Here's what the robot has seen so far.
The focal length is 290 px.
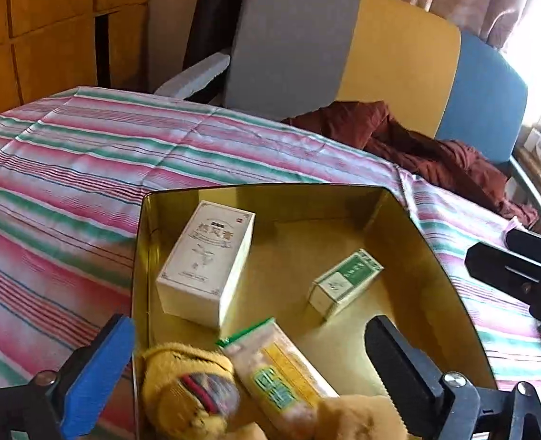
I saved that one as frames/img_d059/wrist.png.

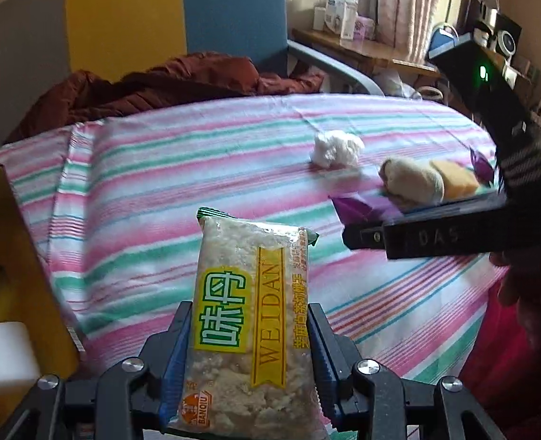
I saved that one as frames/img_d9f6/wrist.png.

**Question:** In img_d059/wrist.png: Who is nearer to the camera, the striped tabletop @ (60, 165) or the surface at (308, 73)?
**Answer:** When the striped tabletop @ (60, 165) and the surface at (308, 73) are compared by distance to the camera, the closer is the striped tabletop @ (60, 165).

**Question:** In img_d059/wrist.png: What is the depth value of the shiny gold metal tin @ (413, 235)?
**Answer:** From where the picture was taken, the shiny gold metal tin @ (413, 235) is about 29.0 cm away.

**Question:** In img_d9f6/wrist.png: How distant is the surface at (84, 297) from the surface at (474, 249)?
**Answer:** The real-world distance between the surface at (474, 249) and the surface at (84, 297) is approximately 25.8 cm.

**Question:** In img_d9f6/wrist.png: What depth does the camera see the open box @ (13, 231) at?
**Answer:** The distance between the lens and the open box @ (13, 231) is 21.9 cm.

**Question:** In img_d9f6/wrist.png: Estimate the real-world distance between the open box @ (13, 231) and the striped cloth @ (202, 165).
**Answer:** The open box @ (13, 231) and the striped cloth @ (202, 165) sit about 23.0 cm from each other.

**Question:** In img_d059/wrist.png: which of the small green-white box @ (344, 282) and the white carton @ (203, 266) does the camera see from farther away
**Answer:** Depth comparison of the small green-white box @ (344, 282) and the white carton @ (203, 266): the farther is the small green-white box.

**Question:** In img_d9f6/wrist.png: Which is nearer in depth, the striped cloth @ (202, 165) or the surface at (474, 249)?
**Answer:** Comparing how far the striped cloth @ (202, 165) and the surface at (474, 249) are from the camera, the nearer is the surface at (474, 249).

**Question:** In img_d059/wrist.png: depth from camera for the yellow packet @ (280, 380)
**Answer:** Along the camera's viewing axis, the yellow packet @ (280, 380) is 18.2 cm out.

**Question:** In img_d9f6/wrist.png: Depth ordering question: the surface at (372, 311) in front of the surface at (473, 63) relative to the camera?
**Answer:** No

